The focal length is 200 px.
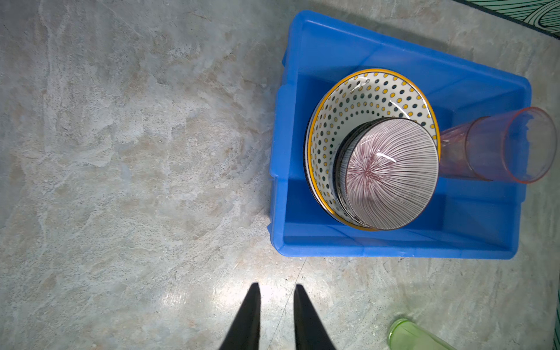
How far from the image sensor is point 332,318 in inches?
12.91

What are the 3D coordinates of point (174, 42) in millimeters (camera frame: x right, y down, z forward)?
(-138, -175, 267)

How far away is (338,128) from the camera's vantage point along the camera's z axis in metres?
0.282

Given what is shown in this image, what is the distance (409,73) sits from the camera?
272 millimetres

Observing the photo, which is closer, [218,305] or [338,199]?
[338,199]

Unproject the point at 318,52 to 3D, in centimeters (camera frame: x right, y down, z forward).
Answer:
(5.4, -15.0, 24.7)

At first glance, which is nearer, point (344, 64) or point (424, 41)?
point (344, 64)

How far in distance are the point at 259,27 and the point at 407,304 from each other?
505 mm

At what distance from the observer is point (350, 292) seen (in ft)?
1.097

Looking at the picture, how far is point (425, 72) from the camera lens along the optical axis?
0.877ft

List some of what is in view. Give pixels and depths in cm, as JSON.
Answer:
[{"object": "pink cup", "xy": [499, 145], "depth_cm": 23.1}]

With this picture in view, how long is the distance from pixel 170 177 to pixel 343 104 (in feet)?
0.847

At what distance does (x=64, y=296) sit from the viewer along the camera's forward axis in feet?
0.803

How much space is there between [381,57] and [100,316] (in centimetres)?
47.3

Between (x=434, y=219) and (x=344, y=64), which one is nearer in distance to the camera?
(x=344, y=64)

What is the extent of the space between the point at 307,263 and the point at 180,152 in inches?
9.70

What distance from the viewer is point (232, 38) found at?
0.931 ft

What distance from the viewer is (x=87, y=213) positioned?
249 mm
